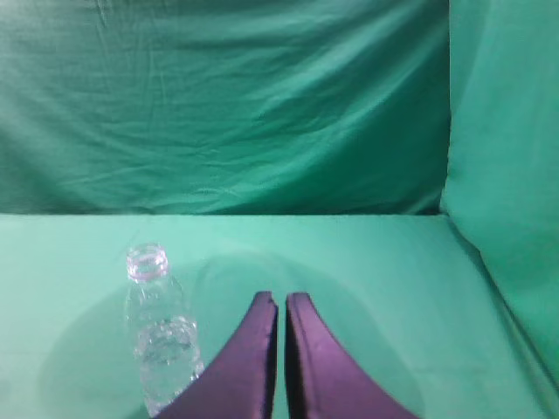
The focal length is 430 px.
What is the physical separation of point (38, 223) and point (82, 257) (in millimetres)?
187

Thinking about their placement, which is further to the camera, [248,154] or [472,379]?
[248,154]

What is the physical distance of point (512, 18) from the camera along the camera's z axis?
453mm

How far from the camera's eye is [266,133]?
0.749 meters

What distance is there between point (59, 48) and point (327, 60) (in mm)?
454

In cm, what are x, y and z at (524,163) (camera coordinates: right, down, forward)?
(25.1, -3.2, 44.5)

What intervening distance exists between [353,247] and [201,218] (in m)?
0.289

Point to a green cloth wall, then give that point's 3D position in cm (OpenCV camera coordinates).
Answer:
(507, 174), at (25.3, -2.3, 48.3)

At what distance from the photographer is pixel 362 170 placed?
0.753 m

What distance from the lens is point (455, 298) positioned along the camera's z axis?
1.726ft

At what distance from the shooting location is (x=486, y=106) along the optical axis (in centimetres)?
53.3

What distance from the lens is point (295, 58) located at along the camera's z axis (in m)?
0.686

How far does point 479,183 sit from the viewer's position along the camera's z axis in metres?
0.569

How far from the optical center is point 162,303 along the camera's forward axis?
0.371m

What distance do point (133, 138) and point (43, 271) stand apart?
274 mm

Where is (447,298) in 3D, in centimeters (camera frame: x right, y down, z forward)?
(20.4, 12.7, 52.9)

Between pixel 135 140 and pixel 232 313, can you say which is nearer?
pixel 232 313

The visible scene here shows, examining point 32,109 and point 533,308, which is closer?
point 533,308
